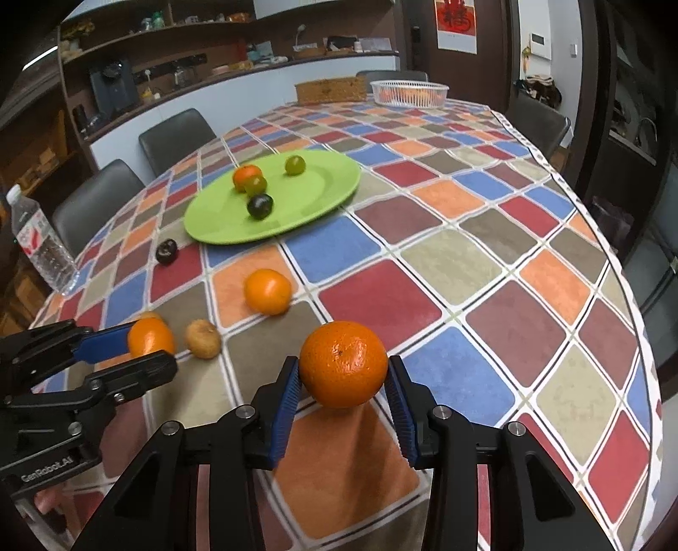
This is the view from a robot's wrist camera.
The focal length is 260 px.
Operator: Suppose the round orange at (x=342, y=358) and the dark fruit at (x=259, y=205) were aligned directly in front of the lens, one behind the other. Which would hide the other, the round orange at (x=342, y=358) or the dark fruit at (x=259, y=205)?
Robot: the round orange
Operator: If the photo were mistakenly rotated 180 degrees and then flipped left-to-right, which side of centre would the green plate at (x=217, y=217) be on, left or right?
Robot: left
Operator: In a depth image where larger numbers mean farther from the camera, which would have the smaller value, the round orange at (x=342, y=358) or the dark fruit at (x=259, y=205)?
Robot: the round orange
